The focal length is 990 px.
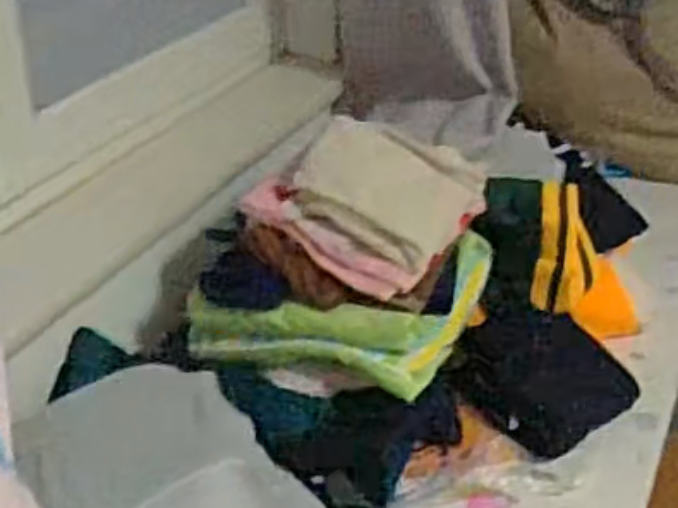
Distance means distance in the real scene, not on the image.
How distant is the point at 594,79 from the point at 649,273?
364 mm

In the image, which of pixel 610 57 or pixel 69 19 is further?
pixel 610 57

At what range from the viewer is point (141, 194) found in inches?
47.50

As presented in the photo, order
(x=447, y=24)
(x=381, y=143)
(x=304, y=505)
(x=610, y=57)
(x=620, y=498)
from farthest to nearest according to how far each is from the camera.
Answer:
1. (x=610, y=57)
2. (x=447, y=24)
3. (x=381, y=143)
4. (x=620, y=498)
5. (x=304, y=505)

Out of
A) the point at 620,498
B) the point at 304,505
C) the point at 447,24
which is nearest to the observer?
the point at 304,505

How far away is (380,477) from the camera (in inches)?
40.30

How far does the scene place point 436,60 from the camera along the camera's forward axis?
1400 mm

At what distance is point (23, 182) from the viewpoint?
1.084 m

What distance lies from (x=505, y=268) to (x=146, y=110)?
49.7 cm

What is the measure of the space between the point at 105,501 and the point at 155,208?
46.3 cm

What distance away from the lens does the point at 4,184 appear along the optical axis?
1055 mm

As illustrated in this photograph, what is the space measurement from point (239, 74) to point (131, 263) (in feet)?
1.409

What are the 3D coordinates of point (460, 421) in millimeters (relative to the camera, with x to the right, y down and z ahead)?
(135, 186, 1095)

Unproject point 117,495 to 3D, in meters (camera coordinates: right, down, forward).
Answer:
(-0.184, 0.200, 0.827)

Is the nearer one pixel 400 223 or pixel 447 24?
pixel 400 223

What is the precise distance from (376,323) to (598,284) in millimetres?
361

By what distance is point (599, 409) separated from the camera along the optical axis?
112.6 centimetres

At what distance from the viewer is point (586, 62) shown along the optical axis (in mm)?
1625

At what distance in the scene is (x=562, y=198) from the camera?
1290 mm

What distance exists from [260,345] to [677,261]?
679mm

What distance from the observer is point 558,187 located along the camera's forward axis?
129.3 cm

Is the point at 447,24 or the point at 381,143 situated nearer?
the point at 381,143

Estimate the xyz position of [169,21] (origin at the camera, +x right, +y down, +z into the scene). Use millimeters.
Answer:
(-216, -296, 1287)
